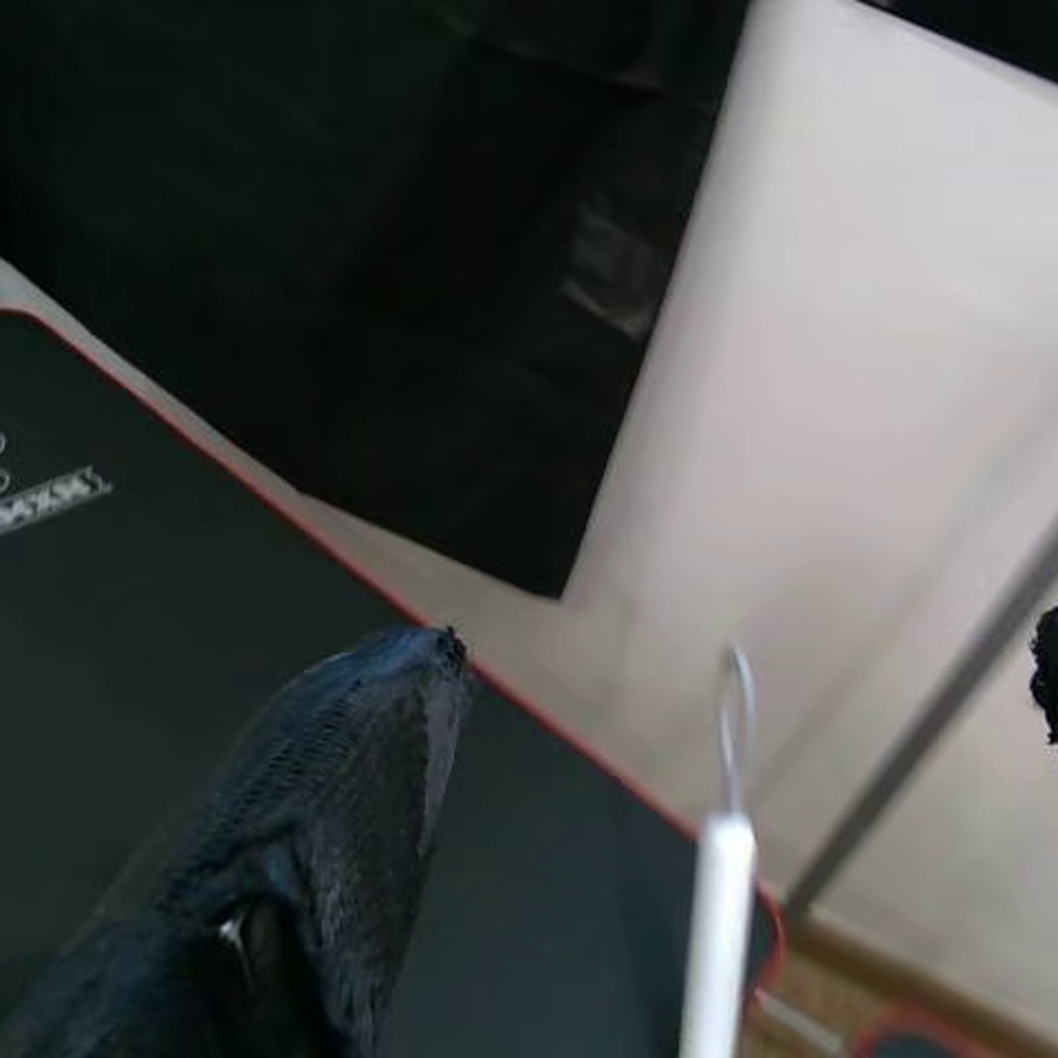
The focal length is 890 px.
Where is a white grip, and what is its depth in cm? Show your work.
Location: (713, 937)
Opposite edges: (692, 934), (749, 939)
Size in the image = sqrt((749 - 692)^2 + (939 - 934)^2) = 57 px
Physical size: about 2.6 cm
Depth = focal length * physical size / size in the image = 890 * 2.6 / 57 = 40.6 cm
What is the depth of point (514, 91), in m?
0.540
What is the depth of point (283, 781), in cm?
6.8
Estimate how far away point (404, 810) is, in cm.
8.4
